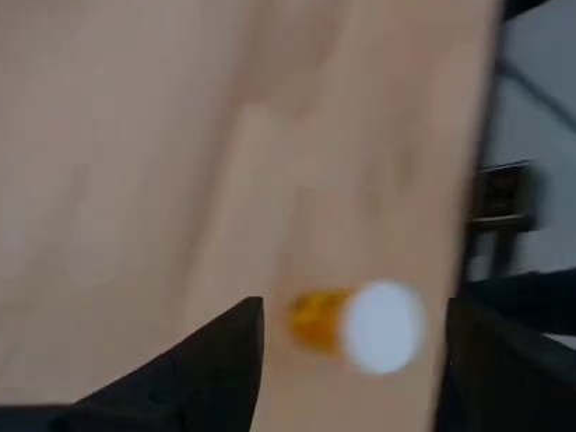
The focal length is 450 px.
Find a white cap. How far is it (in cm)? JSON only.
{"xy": [382, 329], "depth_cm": 22.5}
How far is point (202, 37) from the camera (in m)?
0.26
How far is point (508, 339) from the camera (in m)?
0.08
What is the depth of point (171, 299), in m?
0.24
